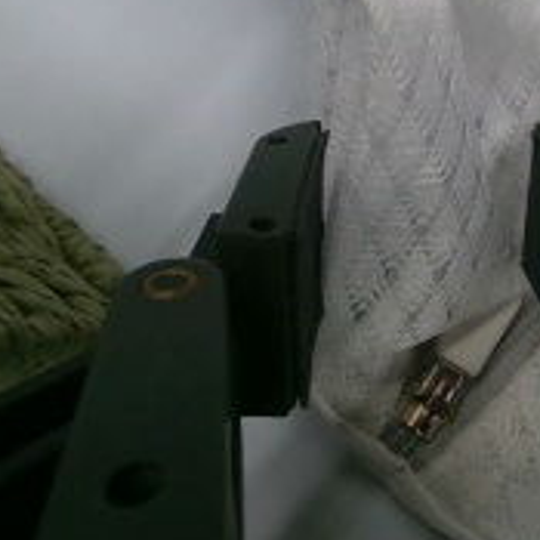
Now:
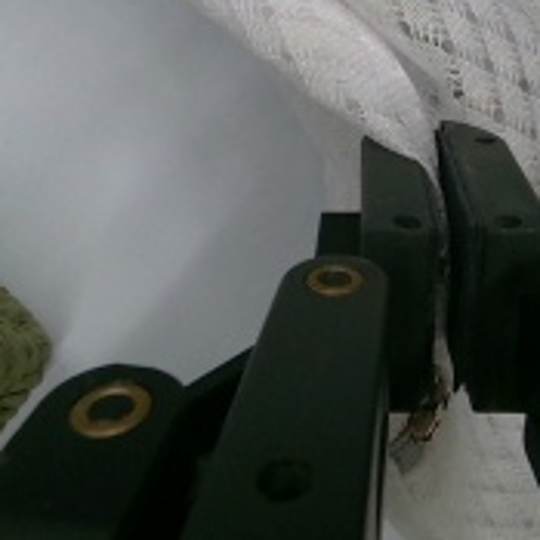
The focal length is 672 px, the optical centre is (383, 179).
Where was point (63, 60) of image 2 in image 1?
out of view
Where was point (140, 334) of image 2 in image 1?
hidden
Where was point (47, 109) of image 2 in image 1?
[151, 33]
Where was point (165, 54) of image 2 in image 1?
out of view
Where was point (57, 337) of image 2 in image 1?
hidden
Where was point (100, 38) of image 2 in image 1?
out of view
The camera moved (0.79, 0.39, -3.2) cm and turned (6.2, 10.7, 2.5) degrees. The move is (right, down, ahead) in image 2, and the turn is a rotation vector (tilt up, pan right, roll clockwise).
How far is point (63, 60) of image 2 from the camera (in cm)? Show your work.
In image 1: out of view, so can't triangulate
Depth by eye ≈ 15.3 cm
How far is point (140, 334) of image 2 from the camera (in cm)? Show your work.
In image 1: hidden, so can't triangulate
Depth by eye ≈ 14.0 cm
